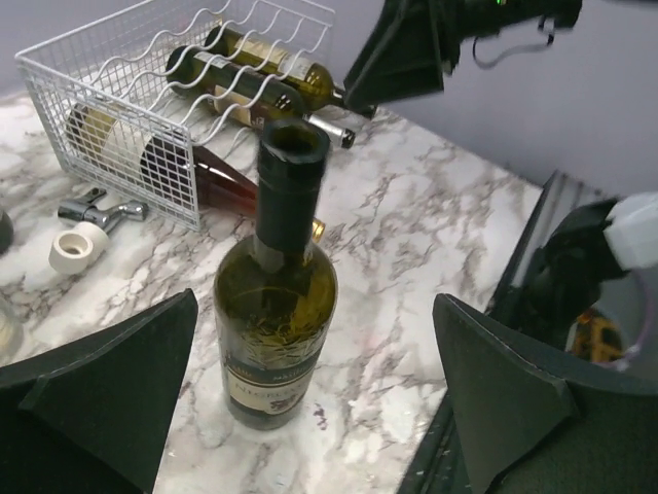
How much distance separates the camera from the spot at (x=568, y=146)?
Roughly 0.659 meters
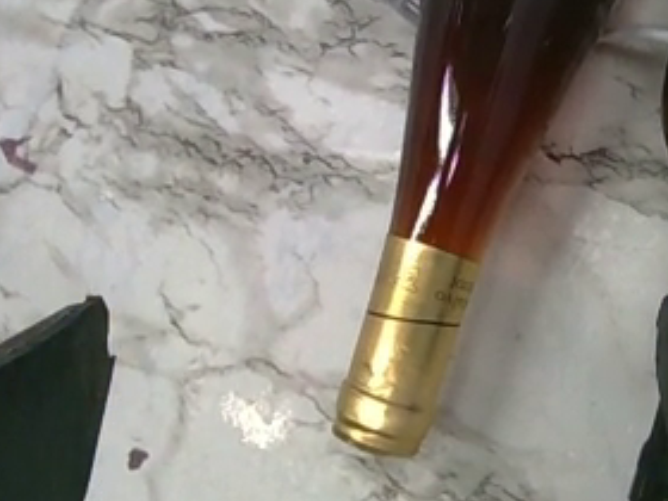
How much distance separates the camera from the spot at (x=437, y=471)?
Roughly 0.311 meters
